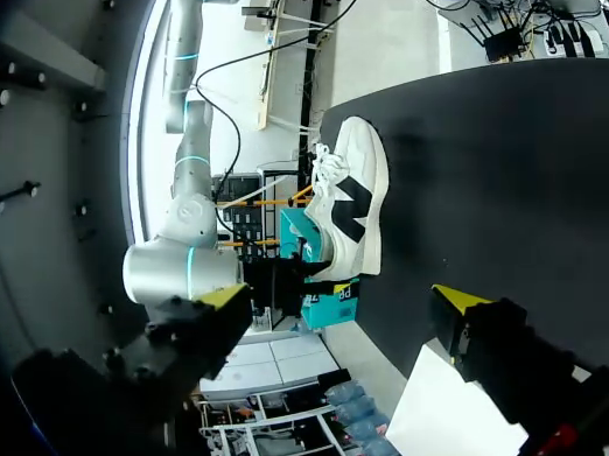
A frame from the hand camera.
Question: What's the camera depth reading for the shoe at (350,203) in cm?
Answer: 38.0 cm

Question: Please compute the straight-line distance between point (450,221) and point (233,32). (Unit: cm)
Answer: 386.2 cm

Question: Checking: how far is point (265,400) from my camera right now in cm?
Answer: 255.2 cm

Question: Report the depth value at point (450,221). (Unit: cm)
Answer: 37.6 cm

